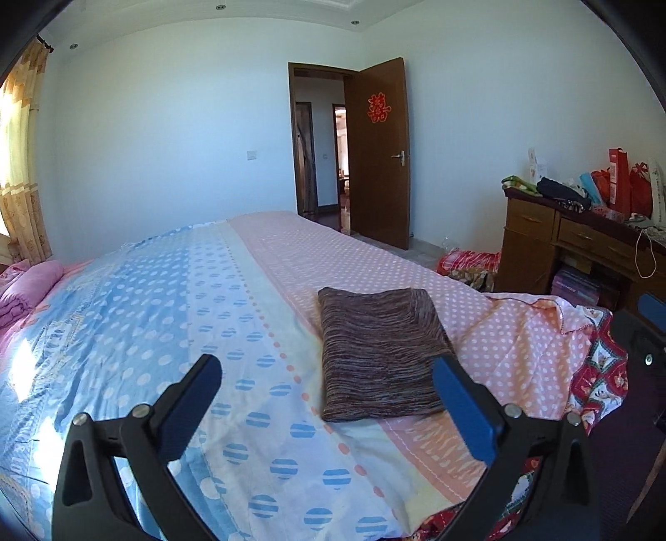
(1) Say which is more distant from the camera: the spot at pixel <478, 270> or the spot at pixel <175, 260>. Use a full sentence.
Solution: Looking at the spot at pixel <478, 270> and the spot at pixel <175, 260>, the one further back is the spot at pixel <478, 270>.
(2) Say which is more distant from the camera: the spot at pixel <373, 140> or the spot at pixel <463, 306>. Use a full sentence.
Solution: Looking at the spot at pixel <373, 140> and the spot at pixel <463, 306>, the one further back is the spot at pixel <373, 140>.
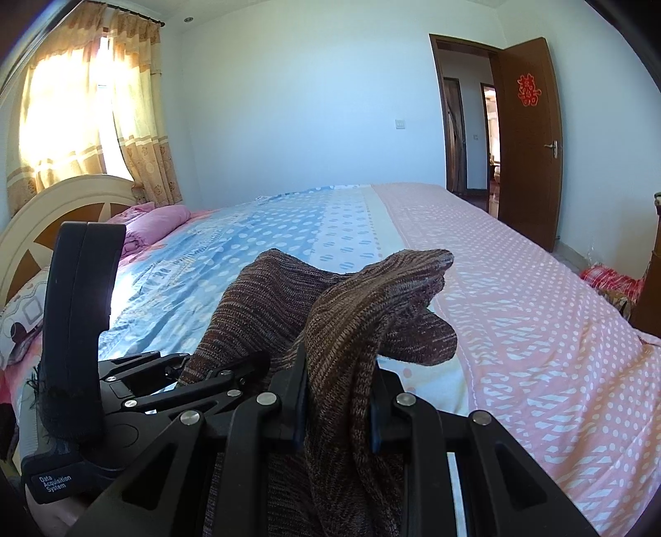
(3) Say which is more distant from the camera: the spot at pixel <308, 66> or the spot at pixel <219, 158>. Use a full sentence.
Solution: Looking at the spot at pixel <308, 66> and the spot at pixel <219, 158>, the one further back is the spot at pixel <219, 158>.
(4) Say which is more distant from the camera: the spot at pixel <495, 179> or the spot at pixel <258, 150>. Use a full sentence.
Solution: Looking at the spot at pixel <495, 179> and the spot at pixel <258, 150>, the one further back is the spot at pixel <495, 179>.
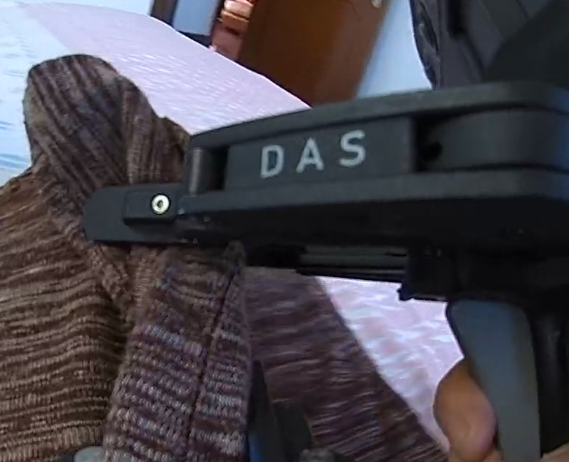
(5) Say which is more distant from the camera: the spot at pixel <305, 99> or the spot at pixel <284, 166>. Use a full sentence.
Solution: Looking at the spot at pixel <305, 99> and the spot at pixel <284, 166>, the one further back is the spot at pixel <305, 99>.
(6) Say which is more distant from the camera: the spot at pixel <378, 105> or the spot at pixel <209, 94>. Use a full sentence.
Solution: Looking at the spot at pixel <378, 105> and the spot at pixel <209, 94>, the one further back is the spot at pixel <209, 94>.
